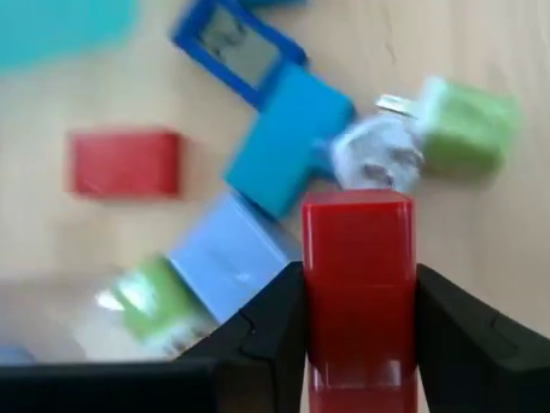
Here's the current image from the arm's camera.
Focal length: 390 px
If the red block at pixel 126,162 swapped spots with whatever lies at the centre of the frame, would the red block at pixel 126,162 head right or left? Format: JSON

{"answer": "right"}

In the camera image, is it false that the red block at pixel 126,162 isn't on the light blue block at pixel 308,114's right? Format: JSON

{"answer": "no"}

